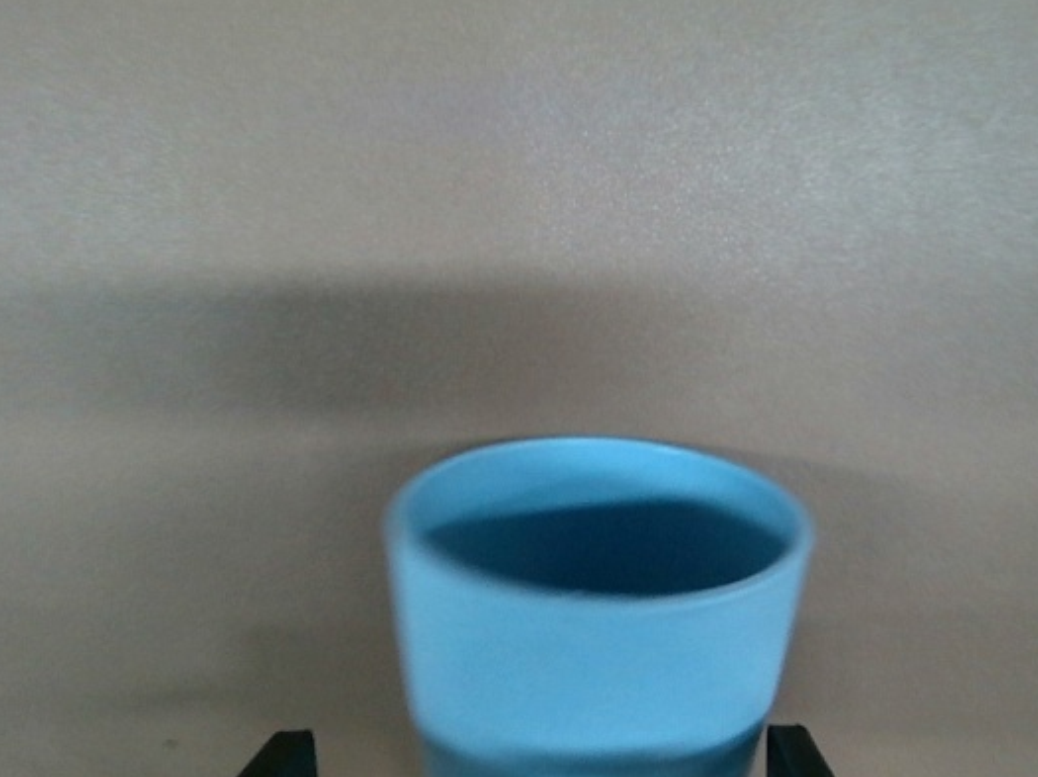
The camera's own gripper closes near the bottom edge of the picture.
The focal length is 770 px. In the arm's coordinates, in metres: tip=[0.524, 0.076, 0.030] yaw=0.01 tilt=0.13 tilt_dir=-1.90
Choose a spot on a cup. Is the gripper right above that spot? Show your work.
Cup: at (594, 663)
Where the gripper would land: (543, 744)
Gap right in the picture ≈ 0.012 m
Gap up in the picture ≈ 0.036 m
Picture right, in the arm's axes = (cos(yaw), sin(yaw)) = (cos(0.01), sin(0.01)) = (1.000, 0.010)
Picture up, in the arm's axes = (-sin(yaw), cos(yaw)) = (-0.010, 1.000)
Move = gap right × picture right + gap up × picture up = 0.012 × (1.000, 0.010) + 0.036 × (-0.010, 1.000) = (0.012, 0.036) m
New position = tip + move = (0.524, 0.076) + (0.012, 0.036) = (0.536, 0.112) m
Distance to move = √(0.012² + 0.036²) = 0.038 m
Lined up (within 0.02 m)? 0.038 ≥ 0.02, so no
